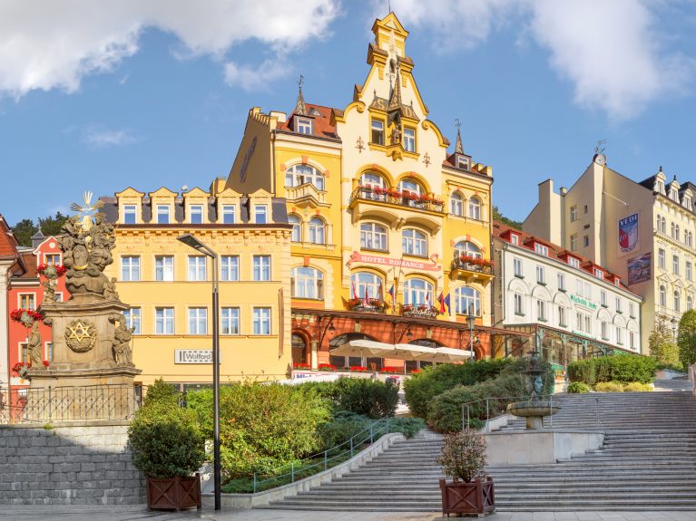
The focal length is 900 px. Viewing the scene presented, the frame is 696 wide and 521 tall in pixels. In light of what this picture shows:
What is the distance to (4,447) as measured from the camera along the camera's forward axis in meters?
25.2

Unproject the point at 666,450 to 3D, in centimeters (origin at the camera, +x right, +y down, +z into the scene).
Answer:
(852, 510, 2406)

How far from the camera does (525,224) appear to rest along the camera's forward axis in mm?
75970

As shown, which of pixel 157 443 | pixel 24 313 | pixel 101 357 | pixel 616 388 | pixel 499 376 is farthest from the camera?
pixel 24 313

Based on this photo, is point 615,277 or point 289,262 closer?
point 289,262

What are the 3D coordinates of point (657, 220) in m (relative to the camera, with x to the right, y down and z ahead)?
(23.15, -2.99, 67.53)

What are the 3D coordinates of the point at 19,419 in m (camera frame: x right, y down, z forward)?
(-9.51, 4.60, 26.08)

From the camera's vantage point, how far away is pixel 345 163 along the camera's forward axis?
50.3 m

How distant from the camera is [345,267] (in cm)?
4912

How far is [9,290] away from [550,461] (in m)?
35.3

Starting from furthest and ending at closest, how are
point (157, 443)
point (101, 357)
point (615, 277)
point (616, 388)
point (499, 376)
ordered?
point (615, 277), point (616, 388), point (499, 376), point (101, 357), point (157, 443)

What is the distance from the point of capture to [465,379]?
35.3 metres

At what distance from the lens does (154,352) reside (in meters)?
43.0

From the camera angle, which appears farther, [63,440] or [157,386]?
[157,386]

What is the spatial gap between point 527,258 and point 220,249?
892 inches

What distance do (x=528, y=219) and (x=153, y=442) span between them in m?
57.4

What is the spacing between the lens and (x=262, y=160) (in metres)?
50.4

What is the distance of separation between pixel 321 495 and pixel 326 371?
20.4 m

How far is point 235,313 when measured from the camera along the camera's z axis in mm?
43351

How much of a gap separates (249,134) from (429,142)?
1075cm

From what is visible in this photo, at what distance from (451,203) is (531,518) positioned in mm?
37393

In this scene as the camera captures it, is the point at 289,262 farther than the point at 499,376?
Yes

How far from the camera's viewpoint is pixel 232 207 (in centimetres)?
4479
